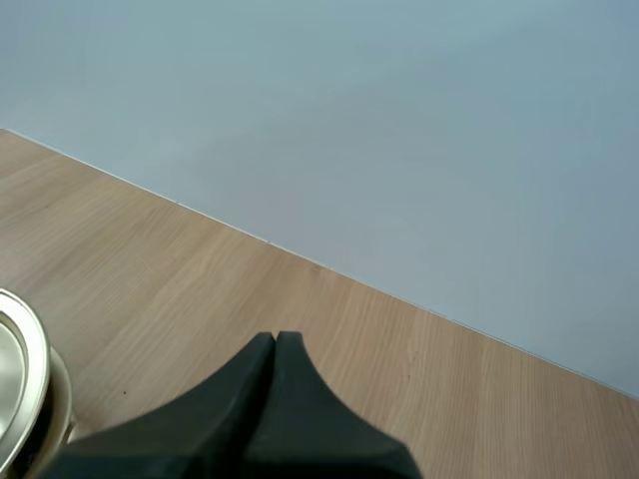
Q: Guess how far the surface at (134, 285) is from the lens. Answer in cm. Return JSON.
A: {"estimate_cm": 41}
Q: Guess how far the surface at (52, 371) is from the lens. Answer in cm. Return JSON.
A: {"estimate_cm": 26}
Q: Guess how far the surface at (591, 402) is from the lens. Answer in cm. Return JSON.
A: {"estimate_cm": 42}
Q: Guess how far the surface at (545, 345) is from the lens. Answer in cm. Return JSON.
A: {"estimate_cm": 43}
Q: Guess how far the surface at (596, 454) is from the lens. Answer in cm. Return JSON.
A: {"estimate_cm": 38}
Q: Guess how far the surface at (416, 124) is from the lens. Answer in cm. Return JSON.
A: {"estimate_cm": 33}
